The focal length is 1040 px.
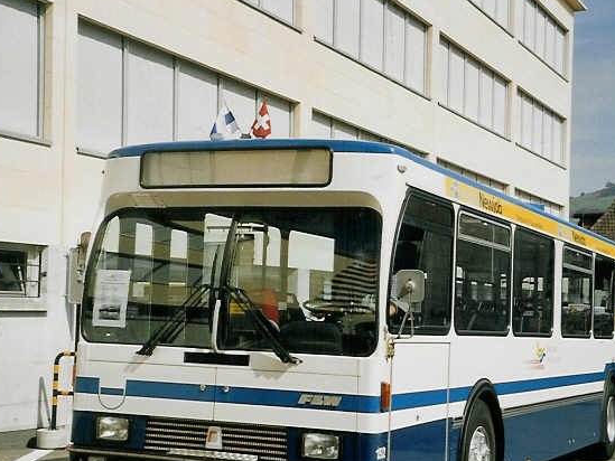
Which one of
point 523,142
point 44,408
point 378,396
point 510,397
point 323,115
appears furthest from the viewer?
point 523,142

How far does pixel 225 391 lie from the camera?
7160mm

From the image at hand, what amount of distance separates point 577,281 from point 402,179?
17.2 feet

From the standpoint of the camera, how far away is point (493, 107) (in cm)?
3485

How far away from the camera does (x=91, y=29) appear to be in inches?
658

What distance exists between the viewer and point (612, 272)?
45.2 ft

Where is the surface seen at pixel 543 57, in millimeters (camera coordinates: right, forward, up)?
(9128, 40132, 6681)

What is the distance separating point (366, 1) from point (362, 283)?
19776mm

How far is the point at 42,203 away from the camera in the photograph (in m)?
15.4

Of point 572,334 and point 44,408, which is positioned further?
point 44,408

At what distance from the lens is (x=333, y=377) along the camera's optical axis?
6934mm

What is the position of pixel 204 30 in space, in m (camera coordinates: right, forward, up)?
(-1.89, 19.28, 3.66)

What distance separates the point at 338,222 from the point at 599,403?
7.08m

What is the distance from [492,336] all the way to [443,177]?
1.75 meters

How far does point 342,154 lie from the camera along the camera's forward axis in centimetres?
728

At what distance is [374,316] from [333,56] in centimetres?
1742

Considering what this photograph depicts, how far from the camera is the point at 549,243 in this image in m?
10.8

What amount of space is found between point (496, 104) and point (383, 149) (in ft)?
94.4

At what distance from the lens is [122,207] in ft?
25.8

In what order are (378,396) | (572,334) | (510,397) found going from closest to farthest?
(378,396), (510,397), (572,334)

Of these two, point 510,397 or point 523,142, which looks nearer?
point 510,397

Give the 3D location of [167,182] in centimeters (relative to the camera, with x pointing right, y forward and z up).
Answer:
(-104, 775, 35)

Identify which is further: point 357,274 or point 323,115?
point 323,115
